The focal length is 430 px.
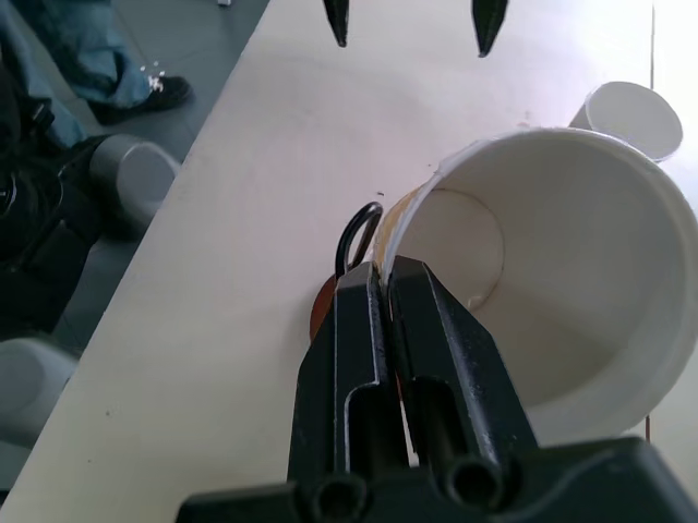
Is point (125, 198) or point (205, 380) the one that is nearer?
point (205, 380)

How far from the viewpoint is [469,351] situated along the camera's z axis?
0.211 ft

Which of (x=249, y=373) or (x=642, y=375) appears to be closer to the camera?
(x=642, y=375)

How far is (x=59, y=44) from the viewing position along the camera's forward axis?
3.023 feet

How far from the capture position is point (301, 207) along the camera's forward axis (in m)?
0.330

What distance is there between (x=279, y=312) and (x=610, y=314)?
217 millimetres

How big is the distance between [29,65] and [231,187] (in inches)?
26.38

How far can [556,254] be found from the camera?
13.4 cm

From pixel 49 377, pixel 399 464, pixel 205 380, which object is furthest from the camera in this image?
pixel 49 377

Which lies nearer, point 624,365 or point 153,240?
point 624,365

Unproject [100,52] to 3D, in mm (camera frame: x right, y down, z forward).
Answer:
(-561, -483, 982)

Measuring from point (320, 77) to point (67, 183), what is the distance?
0.280 metres

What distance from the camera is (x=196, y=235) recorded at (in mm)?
308

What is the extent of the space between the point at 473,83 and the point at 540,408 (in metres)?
0.377

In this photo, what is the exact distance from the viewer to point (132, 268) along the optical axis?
29.2cm

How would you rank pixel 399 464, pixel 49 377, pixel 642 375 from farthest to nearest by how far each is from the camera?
pixel 49 377 → pixel 642 375 → pixel 399 464

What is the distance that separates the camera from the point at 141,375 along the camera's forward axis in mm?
266

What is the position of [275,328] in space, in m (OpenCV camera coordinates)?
(-0.046, 0.046, 0.291)

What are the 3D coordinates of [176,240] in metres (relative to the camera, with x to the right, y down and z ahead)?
(-0.119, -0.015, 0.305)

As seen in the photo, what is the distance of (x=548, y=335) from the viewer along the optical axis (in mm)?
131

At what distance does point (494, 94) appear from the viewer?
41.5cm

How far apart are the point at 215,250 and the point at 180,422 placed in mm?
116

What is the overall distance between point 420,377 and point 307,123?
331 mm
